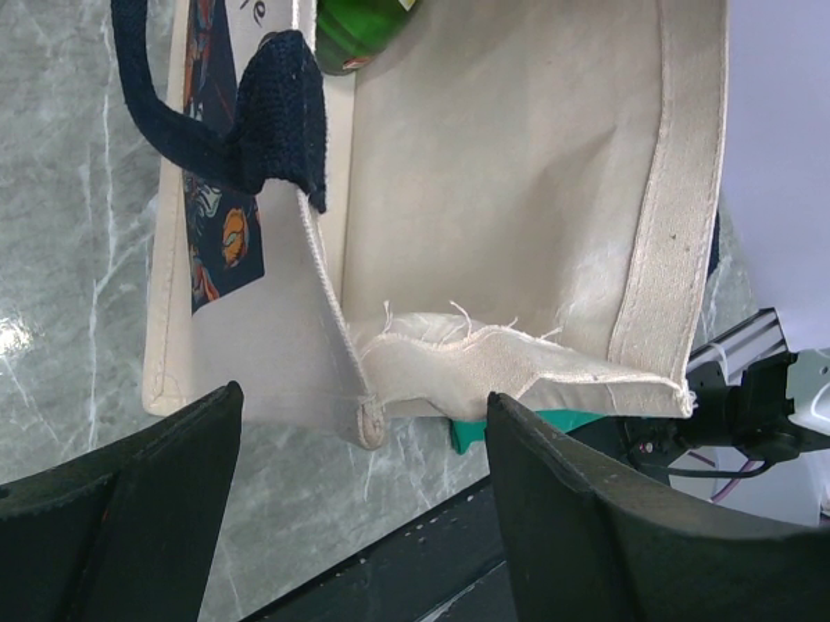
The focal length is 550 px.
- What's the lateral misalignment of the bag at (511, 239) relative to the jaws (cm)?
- right: 7.2 cm
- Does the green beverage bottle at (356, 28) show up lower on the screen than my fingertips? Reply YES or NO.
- NO
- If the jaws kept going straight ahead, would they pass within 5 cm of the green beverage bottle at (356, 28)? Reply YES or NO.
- YES
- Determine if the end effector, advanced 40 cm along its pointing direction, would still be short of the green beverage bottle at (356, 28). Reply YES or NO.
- NO
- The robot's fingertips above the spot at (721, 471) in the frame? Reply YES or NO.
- YES
